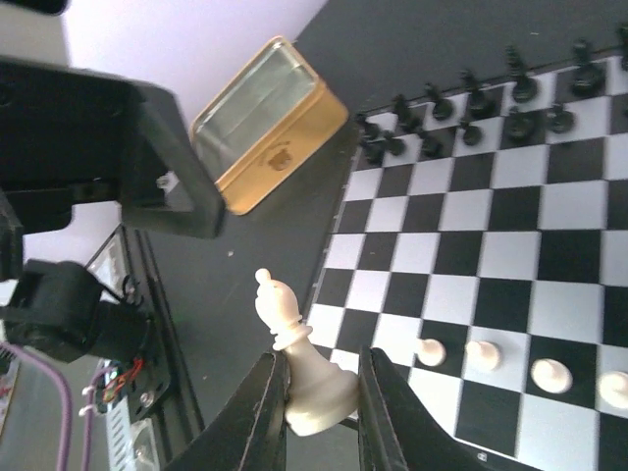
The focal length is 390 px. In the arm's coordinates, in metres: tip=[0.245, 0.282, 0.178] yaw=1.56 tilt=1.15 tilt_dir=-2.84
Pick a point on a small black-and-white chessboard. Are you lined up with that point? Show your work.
Small black-and-white chessboard: pixel (494, 240)
Going straight down, the gripper lands at: (321, 370)
Offset right in the picture ≈ 0.030 m
Offset up in the picture ≈ 0.110 m
Picture right, in the arm's axes = (cos(yaw), sin(yaw)) = (cos(1.56), sin(1.56)) = (0.011, 1.000)
Picture up, in the arm's axes = (-sin(yaw), cos(yaw)) = (-1.000, 0.011)
Move = offset right × picture right + offset up × picture up = 0.030 × (0.011, 1.000) + 0.110 × (-1.000, 0.011) = (-0.110, 0.031) m
Goal = tip + move = (0.245, 0.282) + (-0.110, 0.031) = (0.135, 0.313) m
Length of the move = √((-0.110)² + 0.031²) = 0.114 m
Lined up (within 0.02 m)? 0.114 ≥ 0.02, so no
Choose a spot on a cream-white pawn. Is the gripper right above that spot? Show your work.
Cream-white pawn: pixel (550, 375)
Going straight down, the gripper lands at: (321, 370)
Offset right in the picture ≈ 0.037 m
Offset up in the picture ≈ 0.024 m
Picture right, in the arm's axes = (cos(yaw), sin(yaw)) = (cos(1.56), sin(1.56)) = (0.011, 1.000)
Picture up, in the arm's axes = (-sin(yaw), cos(yaw)) = (-1.000, 0.011)
Move = offset right × picture right + offset up × picture up = 0.037 × (0.011, 1.000) + 0.024 × (-1.000, 0.011) = (-0.024, 0.037) m
Goal = tip + move = (0.245, 0.282) + (-0.024, 0.037) = (0.221, 0.319) m
Length of the move = √((-0.024)² + 0.037²) = 0.044 m
Lined up (within 0.02 m)? 0.044 ≥ 0.02, so no
